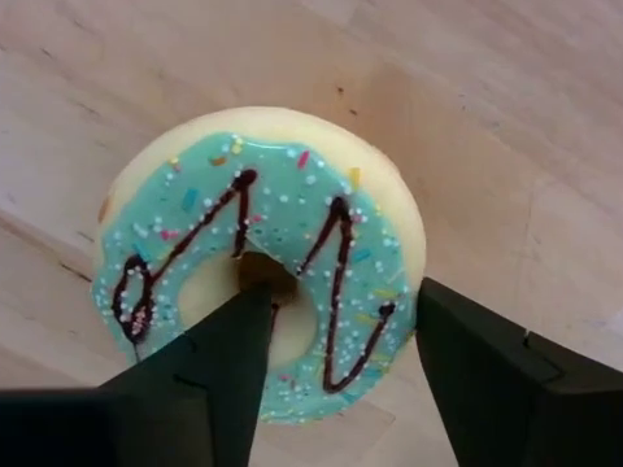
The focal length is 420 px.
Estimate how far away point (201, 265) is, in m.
0.09
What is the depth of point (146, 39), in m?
0.10
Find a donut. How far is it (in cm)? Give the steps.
Location: (258, 196)
Edges: (111, 187), (414, 324)
Span in pixels = sqrt((414 - 111)^2 + (324 - 187)^2) = 333 px
True span: about 7.5 cm
Depth = focal length * true span / span in pixels = 420 * 7.5 / 333 = 9.5 cm
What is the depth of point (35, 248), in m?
0.12
